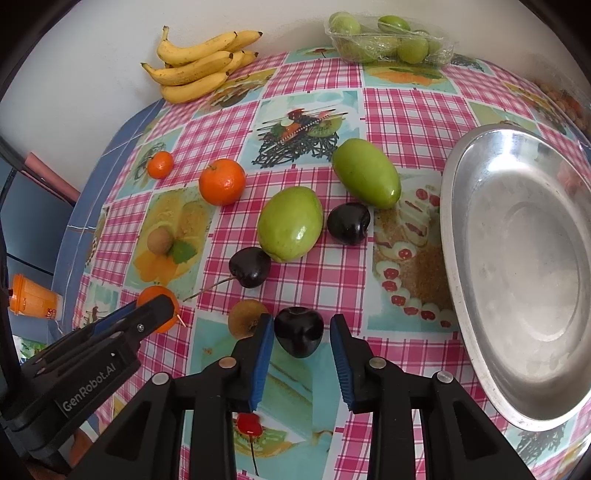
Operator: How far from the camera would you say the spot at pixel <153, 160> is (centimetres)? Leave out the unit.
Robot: 21
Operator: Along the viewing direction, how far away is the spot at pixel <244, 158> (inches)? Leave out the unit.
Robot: 8
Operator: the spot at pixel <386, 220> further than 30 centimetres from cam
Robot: Nope
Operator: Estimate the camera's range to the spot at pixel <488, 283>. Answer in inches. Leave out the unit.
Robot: 4
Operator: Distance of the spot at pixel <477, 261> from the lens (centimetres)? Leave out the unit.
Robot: 12
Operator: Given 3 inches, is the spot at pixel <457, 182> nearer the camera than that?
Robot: Nope
